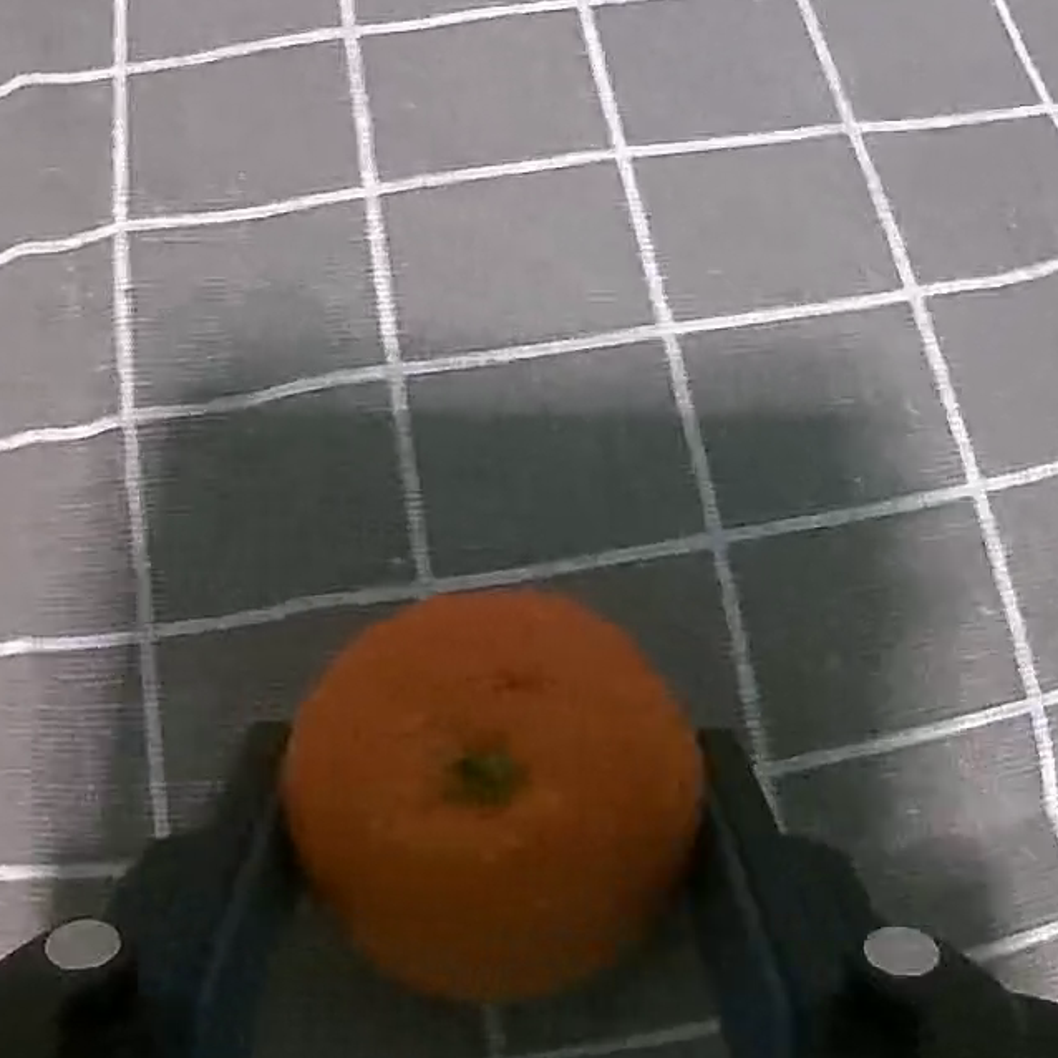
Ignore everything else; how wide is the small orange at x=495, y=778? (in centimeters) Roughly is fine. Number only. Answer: 4
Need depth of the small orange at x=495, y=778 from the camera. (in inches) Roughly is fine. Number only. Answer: 4
